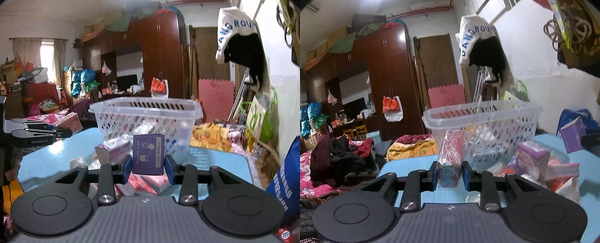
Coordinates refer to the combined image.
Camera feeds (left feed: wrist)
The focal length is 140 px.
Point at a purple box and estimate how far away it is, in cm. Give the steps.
Position in the image: (148, 154)
Endpoints: (148, 175), (149, 134)
Span in pixels = sqrt((149 - 148)^2 + (175 - 134)^2) = 41 px
Real span ≈ 3.9 cm
Distance = focal length * real span / span in pixels = 140 * 3.9 / 41 = 13.3 cm
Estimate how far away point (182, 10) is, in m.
2.295
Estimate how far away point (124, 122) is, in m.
0.322
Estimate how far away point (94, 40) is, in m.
2.918
